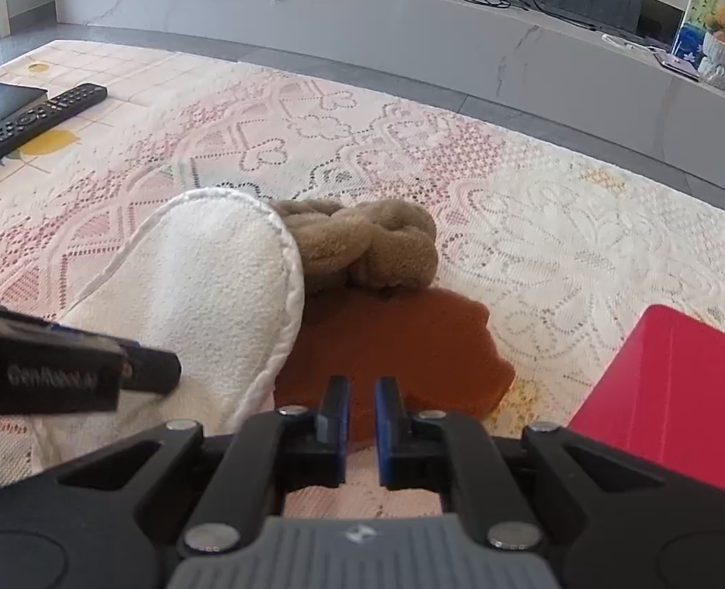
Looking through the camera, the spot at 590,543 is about 54mm away.
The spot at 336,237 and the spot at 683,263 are 307mm apart.
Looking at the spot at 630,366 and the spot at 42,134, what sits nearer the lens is the spot at 630,366.
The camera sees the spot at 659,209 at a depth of 423mm.
